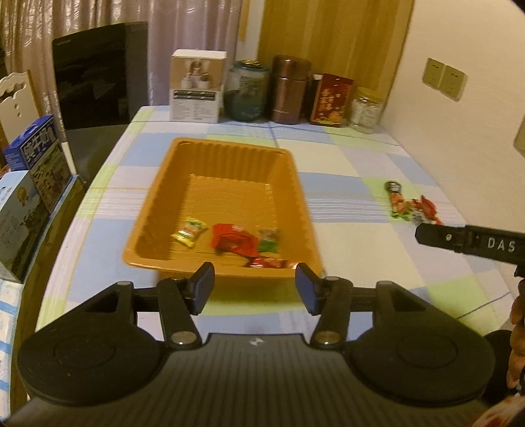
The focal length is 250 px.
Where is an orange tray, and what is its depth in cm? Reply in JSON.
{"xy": [245, 186], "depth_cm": 44.1}
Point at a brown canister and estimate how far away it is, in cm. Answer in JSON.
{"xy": [290, 71], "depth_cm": 58.3}
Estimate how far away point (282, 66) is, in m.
0.579
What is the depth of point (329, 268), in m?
0.329
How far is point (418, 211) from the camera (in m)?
0.425
